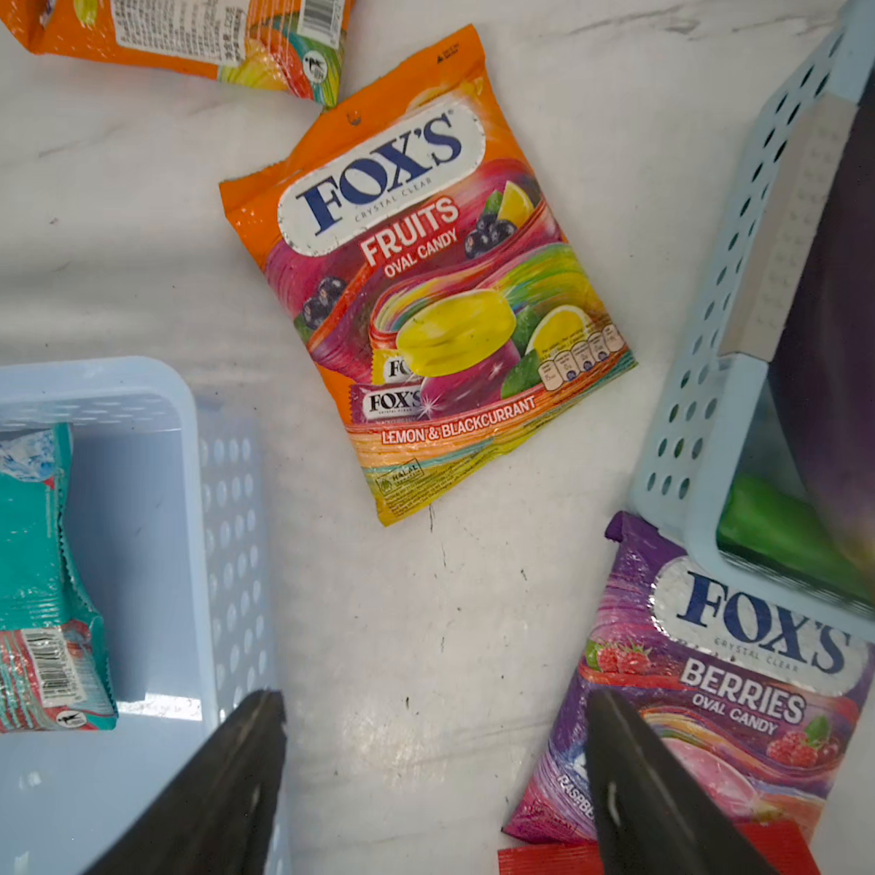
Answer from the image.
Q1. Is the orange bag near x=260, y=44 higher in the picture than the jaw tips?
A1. Yes.

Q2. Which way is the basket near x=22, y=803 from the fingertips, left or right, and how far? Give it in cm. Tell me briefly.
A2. Best guess: 19.7 centimeters left.

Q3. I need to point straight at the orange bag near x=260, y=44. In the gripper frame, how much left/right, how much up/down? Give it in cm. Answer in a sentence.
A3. It's 7.7 centimeters left and 13.6 centimeters up.

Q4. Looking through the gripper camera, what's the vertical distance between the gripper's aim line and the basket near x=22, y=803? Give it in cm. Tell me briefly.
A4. Just 16.3 centimeters down.

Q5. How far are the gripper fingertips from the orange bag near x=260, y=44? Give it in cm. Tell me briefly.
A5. Approximately 25.2 centimeters.

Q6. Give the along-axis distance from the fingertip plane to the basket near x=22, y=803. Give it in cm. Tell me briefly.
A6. Looks like 7.2 centimeters.

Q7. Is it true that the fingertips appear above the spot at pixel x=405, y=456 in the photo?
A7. No.

